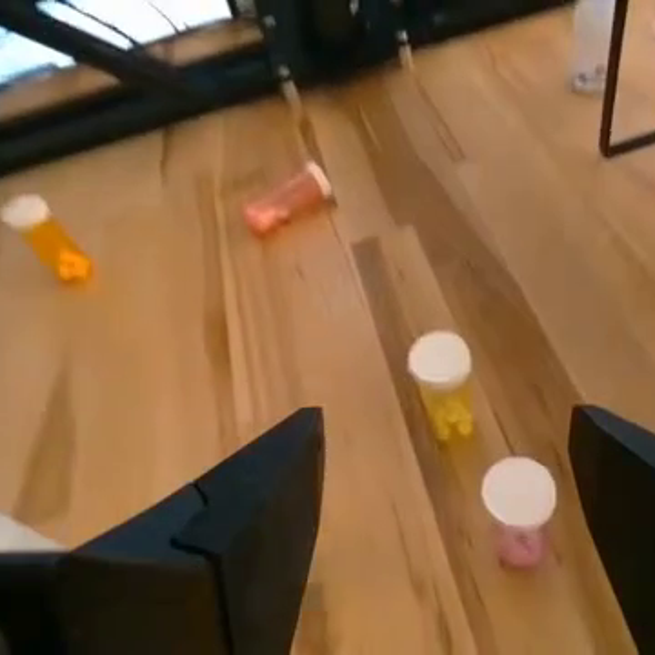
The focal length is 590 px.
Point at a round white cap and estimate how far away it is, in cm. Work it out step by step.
Position in the image: (28, 210)
Edge pixels: (0, 211), (48, 211)
Apparent span = 48 − 0 = 48 px
True span ≈ 3.2 cm
Distance = focal length × true span ÷ apparent span = 590 × 3.2 ÷ 48 = 39.3 cm
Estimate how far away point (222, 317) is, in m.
0.372
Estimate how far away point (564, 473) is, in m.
0.275
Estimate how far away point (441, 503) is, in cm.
27.6
